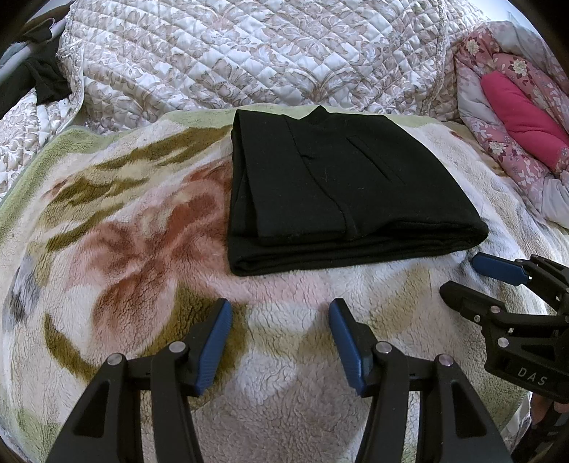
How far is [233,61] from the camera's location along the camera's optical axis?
0.294 m

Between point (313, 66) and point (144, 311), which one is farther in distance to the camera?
point (313, 66)

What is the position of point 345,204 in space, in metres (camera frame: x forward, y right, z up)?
(0.136, 0.039, 0.017)

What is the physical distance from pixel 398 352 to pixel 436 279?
9.0 cm

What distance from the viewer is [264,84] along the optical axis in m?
0.328

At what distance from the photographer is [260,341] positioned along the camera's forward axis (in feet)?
0.344

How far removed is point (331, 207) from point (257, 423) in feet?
0.413

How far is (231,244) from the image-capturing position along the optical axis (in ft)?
0.414

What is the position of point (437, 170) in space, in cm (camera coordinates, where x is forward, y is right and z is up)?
(17.5, 14.9, 6.2)

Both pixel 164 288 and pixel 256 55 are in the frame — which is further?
pixel 256 55

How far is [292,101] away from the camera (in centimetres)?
35.7

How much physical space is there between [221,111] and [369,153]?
0.246 m

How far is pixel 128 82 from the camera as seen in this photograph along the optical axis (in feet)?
0.843

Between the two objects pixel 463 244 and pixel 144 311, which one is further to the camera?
pixel 463 244

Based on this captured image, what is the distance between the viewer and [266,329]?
0.109 metres

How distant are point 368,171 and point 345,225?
74 mm

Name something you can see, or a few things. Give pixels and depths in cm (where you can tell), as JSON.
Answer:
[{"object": "black pants", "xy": [340, 184], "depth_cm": 15.4}, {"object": "quilted patterned bedspread", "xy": [246, 50]}, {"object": "fleecy floral blanket", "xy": [119, 232], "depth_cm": 16.3}]

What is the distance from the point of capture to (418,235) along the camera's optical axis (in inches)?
5.28
